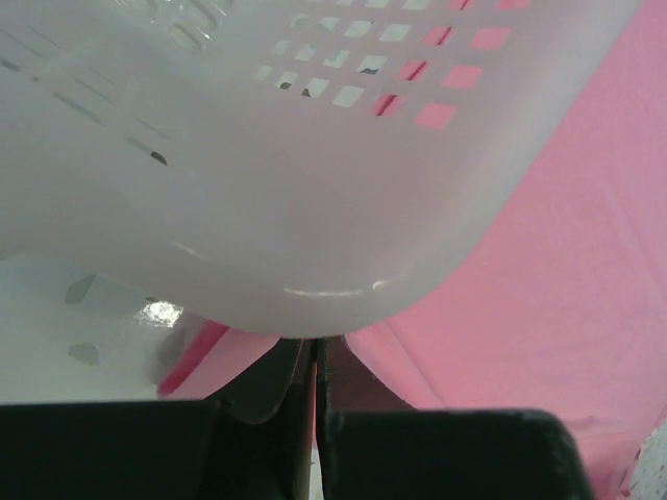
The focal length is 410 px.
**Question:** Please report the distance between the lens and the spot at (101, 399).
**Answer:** 16.4cm

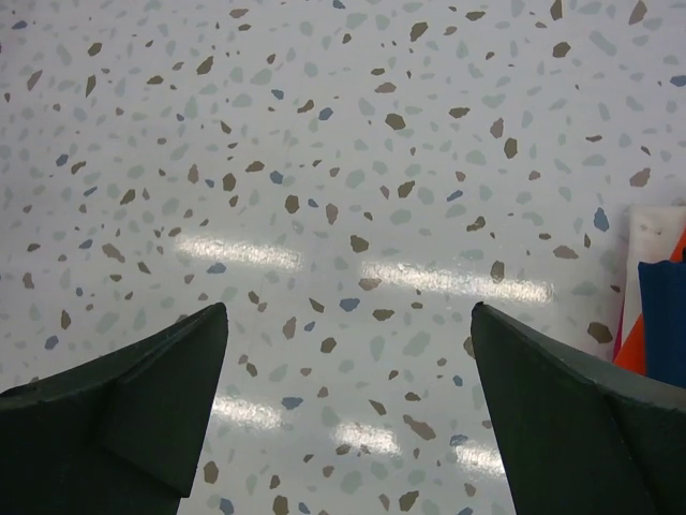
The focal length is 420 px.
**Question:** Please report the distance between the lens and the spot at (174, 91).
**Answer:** 45.2cm

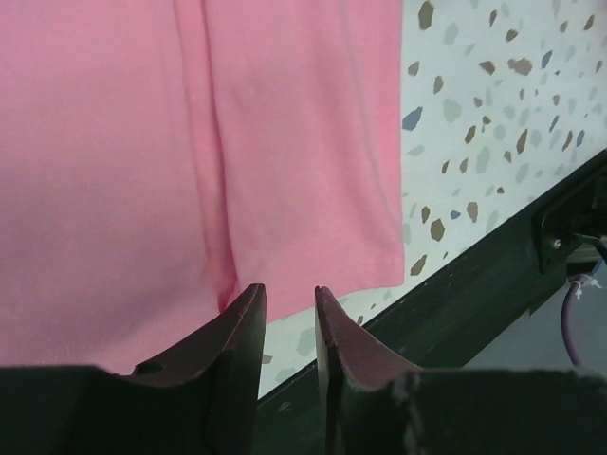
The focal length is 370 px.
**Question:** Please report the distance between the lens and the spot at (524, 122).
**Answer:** 29.9cm

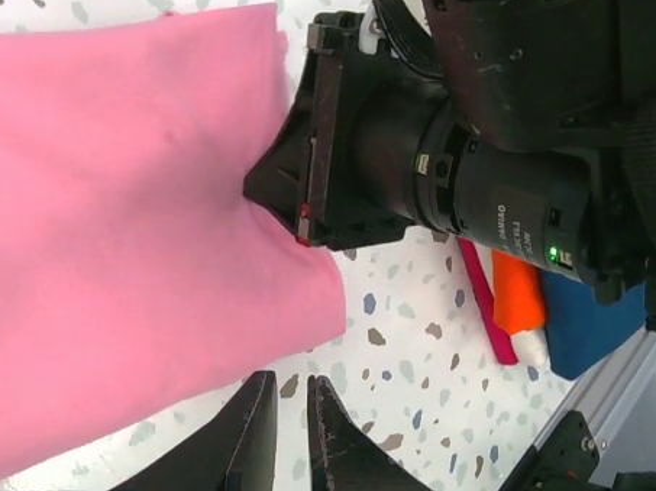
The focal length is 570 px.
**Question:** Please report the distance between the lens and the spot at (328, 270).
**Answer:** 38.9cm

